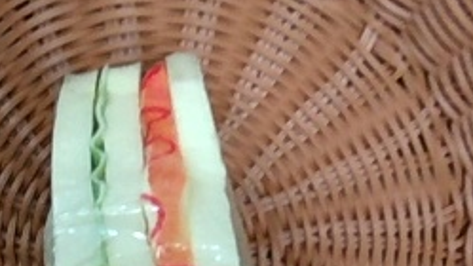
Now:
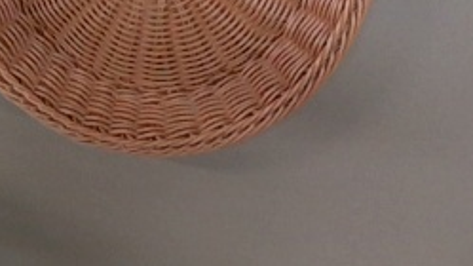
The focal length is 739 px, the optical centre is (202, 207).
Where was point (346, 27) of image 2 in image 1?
out of view
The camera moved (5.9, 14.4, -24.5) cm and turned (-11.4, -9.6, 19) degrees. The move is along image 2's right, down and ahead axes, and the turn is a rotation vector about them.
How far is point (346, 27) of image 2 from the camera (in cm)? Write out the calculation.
Match in image 1: out of view, so can't triangulate
Estimated depth ≈ 49.0 cm
